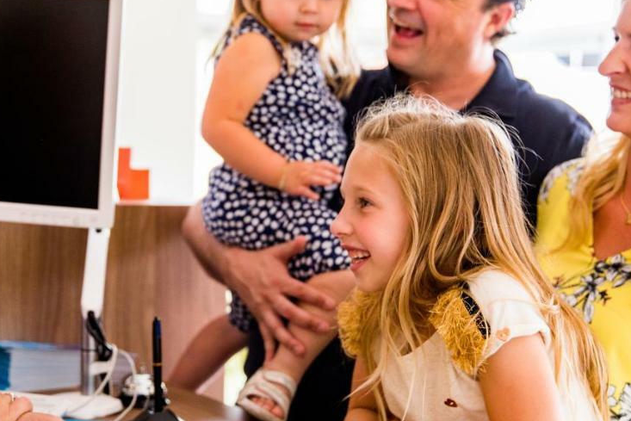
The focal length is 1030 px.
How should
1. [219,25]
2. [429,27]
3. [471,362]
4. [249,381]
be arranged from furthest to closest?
1. [219,25]
2. [429,27]
3. [249,381]
4. [471,362]

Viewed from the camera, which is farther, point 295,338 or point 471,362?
point 295,338

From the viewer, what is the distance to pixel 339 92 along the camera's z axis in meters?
2.44

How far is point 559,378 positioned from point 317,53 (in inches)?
46.8

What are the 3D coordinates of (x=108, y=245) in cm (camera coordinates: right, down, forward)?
(-45, 8, 220)

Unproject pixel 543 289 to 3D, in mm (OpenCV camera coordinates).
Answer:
(316, 110, 1464)

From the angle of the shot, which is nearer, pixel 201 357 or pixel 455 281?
pixel 455 281

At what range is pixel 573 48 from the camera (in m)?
8.11

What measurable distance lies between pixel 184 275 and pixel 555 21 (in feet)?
20.9

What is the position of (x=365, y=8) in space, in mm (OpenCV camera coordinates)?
(394, -1613, 8257)

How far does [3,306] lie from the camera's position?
7.10ft

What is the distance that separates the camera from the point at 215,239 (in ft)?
7.46

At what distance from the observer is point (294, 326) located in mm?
2026

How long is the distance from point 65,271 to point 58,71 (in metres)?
0.51

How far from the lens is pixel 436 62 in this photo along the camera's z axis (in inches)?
88.7

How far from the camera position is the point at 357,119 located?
2.26 metres

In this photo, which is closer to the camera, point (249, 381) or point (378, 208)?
point (378, 208)

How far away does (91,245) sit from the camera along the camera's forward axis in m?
2.00

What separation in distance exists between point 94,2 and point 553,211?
94cm

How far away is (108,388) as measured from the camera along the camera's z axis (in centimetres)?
198

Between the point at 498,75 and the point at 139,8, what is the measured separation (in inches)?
175

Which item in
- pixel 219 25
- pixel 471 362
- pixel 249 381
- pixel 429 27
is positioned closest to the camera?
pixel 471 362

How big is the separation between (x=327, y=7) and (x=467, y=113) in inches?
16.6
